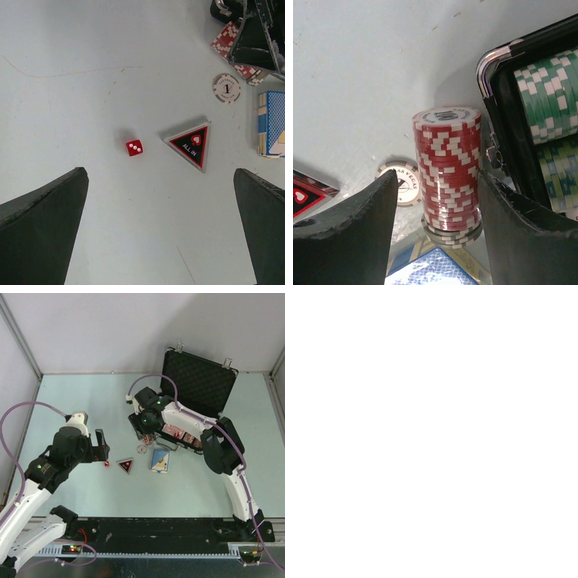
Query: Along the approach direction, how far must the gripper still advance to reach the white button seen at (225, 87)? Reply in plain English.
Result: 0.203 metres in the pointing direction.
